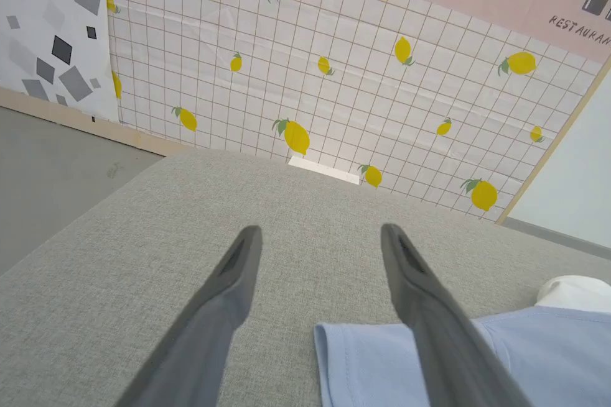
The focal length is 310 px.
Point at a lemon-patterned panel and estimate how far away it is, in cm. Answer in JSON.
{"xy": [346, 94], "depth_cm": 77.9}
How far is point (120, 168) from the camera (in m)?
0.883
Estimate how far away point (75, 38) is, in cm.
80.2
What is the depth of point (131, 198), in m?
0.299
